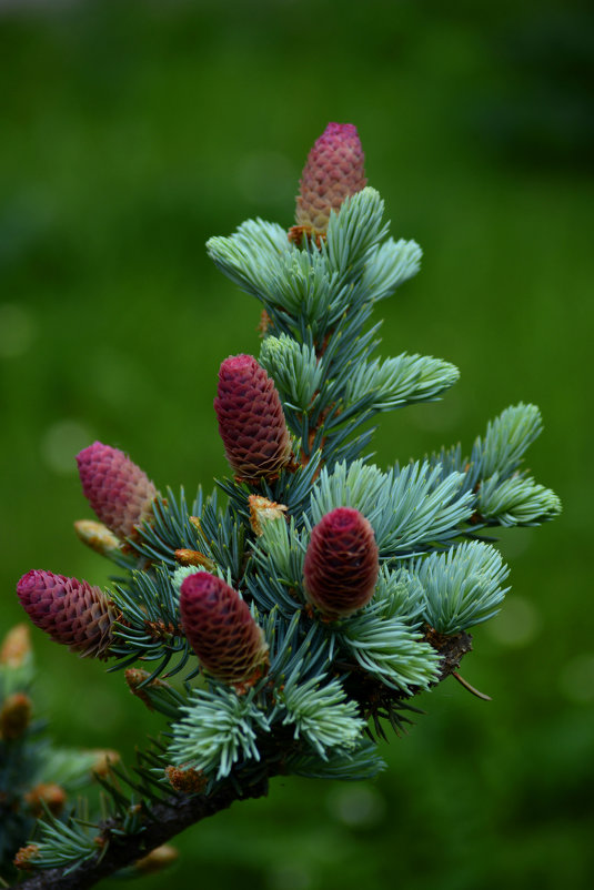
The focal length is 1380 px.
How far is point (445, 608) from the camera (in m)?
0.464
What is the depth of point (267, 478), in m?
0.491
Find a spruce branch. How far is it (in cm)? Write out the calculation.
Location: (283, 550)
Edges: (128, 872), (416, 245)
Apparent size = √((416 − 128)² + (872 − 245)²) = 690 px
True size ≈ 24.1 cm
Depth = focal length × true size / apparent size = 1380 × 24.1 / 690 = 48.2 cm
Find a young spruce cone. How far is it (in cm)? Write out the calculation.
Location: (251, 420)
Edges: (235, 355), (264, 477)
Apparent size = √((264 − 235)² + (477 − 355)²) = 125 px
True size ≈ 4.3 cm
Depth = focal length × true size / apparent size = 1380 × 4.3 / 125 = 47.5 cm
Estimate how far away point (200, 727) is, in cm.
43.5
